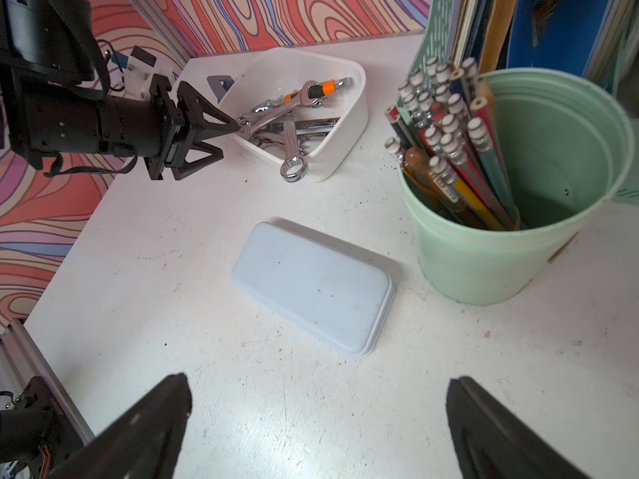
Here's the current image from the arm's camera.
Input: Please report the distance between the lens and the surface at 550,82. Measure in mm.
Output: 149 mm or so.
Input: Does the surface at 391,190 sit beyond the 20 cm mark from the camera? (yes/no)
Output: yes
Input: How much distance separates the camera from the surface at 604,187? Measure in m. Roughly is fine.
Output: I'd say 0.14 m.
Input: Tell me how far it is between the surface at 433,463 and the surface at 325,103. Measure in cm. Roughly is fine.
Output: I get 46 cm.
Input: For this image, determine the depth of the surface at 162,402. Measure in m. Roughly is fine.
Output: Roughly 0.08 m from the viewpoint.
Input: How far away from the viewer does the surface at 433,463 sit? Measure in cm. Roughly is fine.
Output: 23 cm, roughly.
